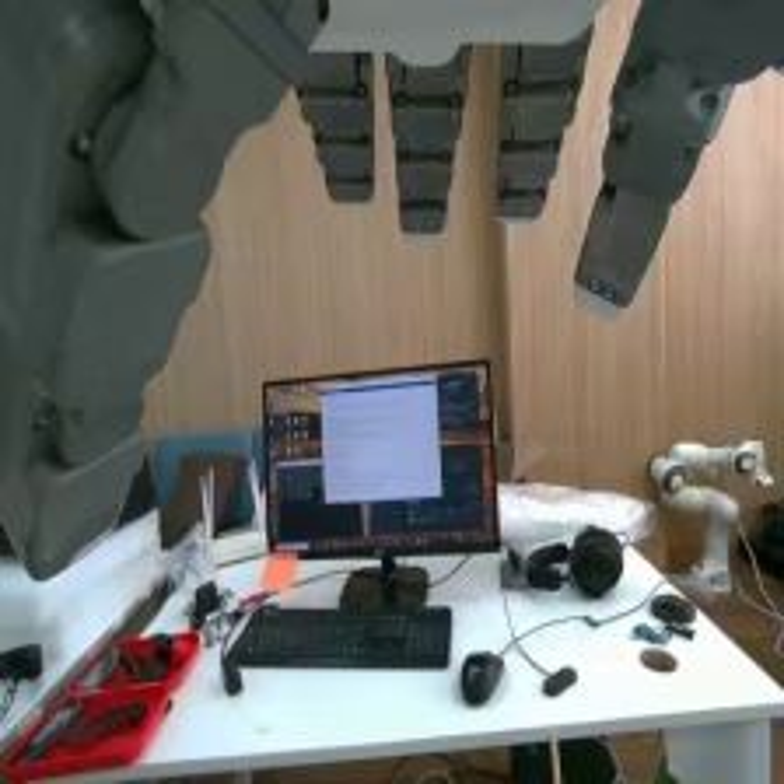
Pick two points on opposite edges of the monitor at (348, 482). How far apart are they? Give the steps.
Real size: about 53.4 cm
Edges: (268, 487), (495, 474)
Size in pixels = sqrt((495 - 268)^2 + (487 - 474)^2) = 227 px
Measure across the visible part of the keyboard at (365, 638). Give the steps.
Real size: about 43.3 cm
Edges: (239, 638), (449, 638)
Size in pixels = 449 - 239 = 210 px
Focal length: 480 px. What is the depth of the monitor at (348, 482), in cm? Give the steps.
Depth = focal length * real size / size in pixels = 480 * 53.4 / 227 = 112.9 cm
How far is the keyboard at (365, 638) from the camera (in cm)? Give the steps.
Depth = focal length * real size / size in pixels = 480 * 43.3 / 210 = 99.0 cm
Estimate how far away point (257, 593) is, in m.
1.189
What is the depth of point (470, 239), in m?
2.723
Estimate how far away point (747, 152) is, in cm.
262.1
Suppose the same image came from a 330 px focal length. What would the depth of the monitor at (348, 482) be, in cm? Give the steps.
Depth = focal length * real size / size in pixels = 330 * 53.4 / 227 = 77.6 cm
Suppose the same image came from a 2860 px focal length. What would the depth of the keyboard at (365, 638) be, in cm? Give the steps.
Depth = focal length * real size / size in pixels = 2860 * 43.3 / 210 = 589.7 cm
